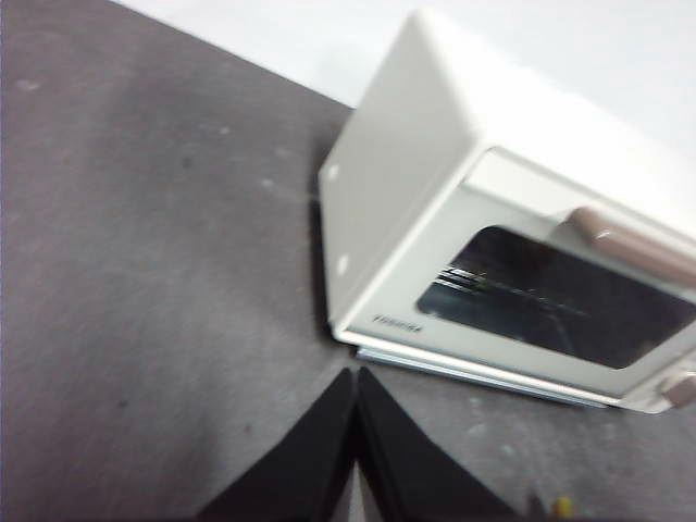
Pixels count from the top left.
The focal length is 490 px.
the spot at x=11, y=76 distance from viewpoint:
43.0 cm.
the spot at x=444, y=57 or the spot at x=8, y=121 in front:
The spot at x=444, y=57.
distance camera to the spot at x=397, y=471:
8.4 cm.
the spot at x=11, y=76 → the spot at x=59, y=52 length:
7.4 cm.
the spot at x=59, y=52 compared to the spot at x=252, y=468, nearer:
The spot at x=252, y=468.
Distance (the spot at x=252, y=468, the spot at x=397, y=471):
2.5 cm.
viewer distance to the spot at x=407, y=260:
31.1 cm.
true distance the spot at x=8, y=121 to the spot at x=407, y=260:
33.6 cm.
